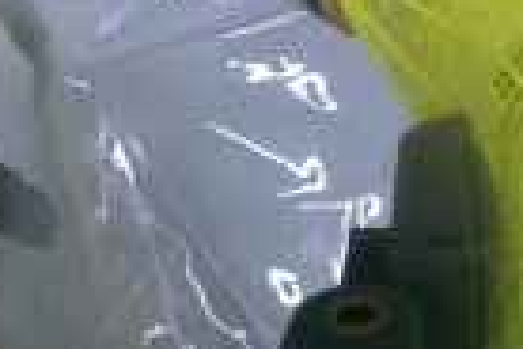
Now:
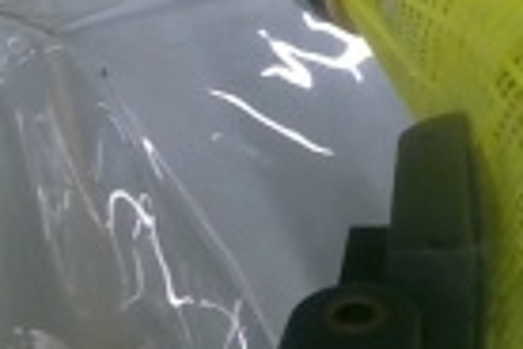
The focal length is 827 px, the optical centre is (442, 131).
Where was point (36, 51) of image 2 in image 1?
[46, 89]
